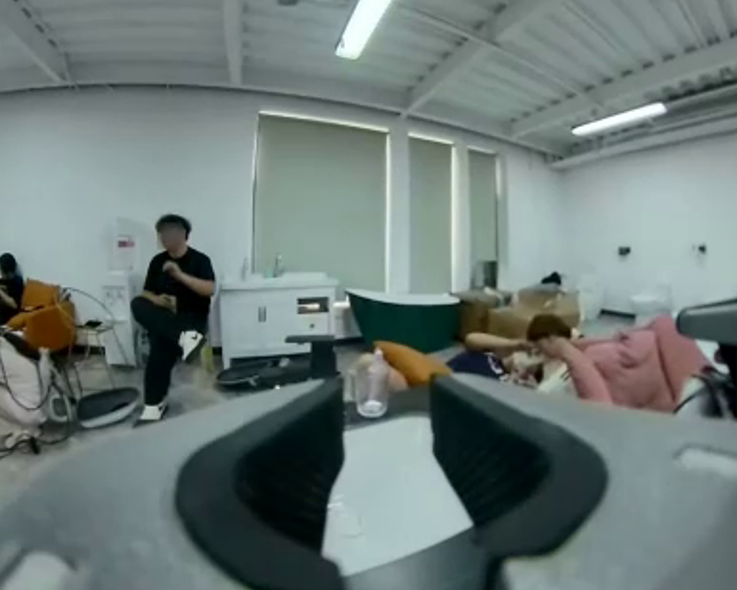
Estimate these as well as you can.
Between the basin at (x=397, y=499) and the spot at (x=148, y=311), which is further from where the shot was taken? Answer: The spot at (x=148, y=311)
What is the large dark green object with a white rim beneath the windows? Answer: A bathtub
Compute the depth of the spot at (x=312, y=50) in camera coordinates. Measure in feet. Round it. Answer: 6 feet
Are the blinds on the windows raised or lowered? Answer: Lowered
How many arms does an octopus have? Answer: Eight
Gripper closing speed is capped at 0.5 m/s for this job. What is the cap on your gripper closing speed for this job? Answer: The gripper closing speed is capped at 0.5 m/s.
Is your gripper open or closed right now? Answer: My gripper is open.
